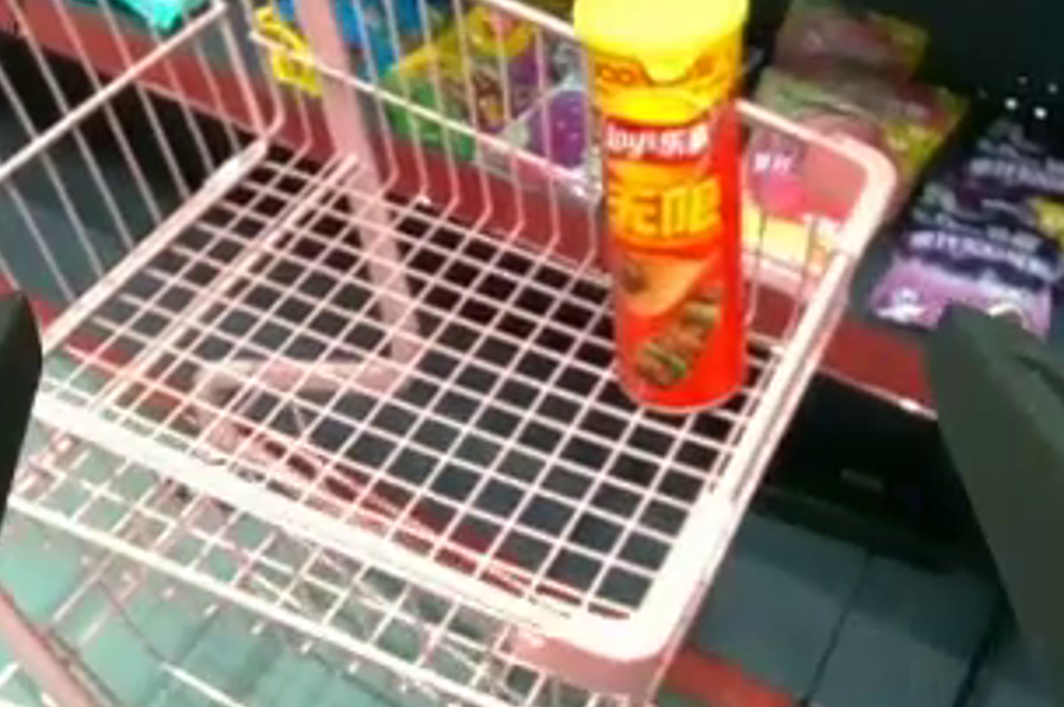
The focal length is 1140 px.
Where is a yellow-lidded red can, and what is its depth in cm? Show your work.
Location: (659, 15)
Edges: (603, 185), (740, 185)
Apparent size = 740 - 603 = 137 px
Real size ~ 5.8 cm
Distance from the camera = focal length * real size / apparent size = 1140 * 5.8 / 137 = 48.3 cm
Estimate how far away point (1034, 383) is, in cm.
10.8
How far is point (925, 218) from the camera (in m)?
0.79
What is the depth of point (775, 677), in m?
1.00
